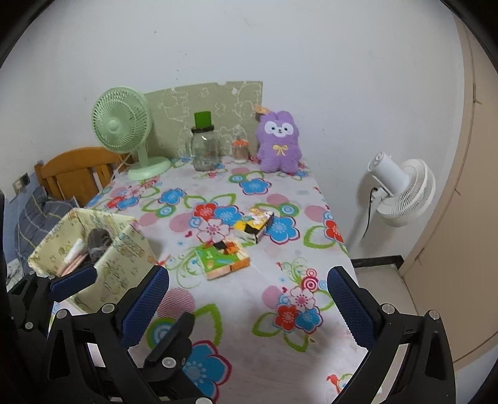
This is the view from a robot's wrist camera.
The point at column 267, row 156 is 4.9 centimetres above the work surface.
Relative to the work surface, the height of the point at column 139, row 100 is 26.1 centimetres.
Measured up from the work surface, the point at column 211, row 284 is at 0.0 centimetres.
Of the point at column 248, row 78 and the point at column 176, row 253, the point at column 176, row 253 is lower.
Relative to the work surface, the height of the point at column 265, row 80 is 28.4 centimetres.
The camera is 24.8 centimetres above the work surface.
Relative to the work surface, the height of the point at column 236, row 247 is 2.4 centimetres.
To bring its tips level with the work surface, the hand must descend 14.1 centimetres.
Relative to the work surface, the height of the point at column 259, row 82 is 27.6 centimetres.
